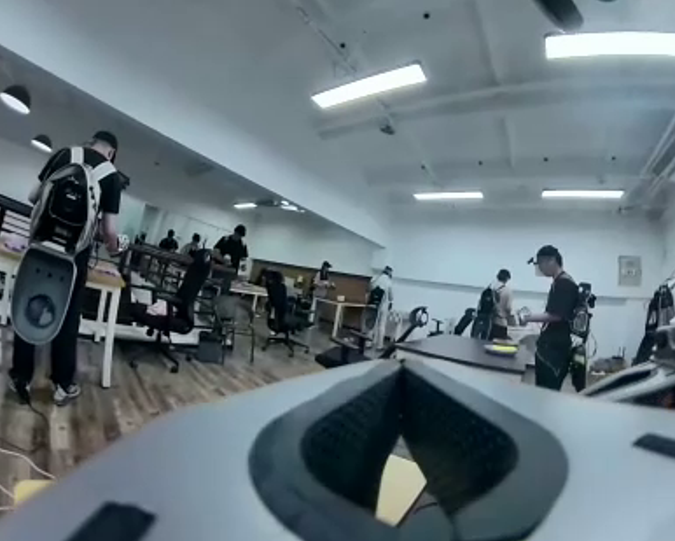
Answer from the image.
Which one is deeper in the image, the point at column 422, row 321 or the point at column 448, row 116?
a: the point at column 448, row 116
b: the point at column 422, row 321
a: the point at column 448, row 116
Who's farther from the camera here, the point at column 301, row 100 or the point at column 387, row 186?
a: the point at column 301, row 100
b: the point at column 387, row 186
b: the point at column 387, row 186
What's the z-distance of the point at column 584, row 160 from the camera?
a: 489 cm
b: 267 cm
b: 267 cm
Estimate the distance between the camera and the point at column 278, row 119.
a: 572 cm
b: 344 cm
b: 344 cm
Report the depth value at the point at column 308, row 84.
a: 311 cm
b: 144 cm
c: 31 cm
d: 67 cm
a: 311 cm
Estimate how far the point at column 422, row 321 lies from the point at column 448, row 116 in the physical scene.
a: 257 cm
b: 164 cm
a: 257 cm
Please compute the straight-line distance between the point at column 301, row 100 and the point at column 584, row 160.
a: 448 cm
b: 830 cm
a: 448 cm
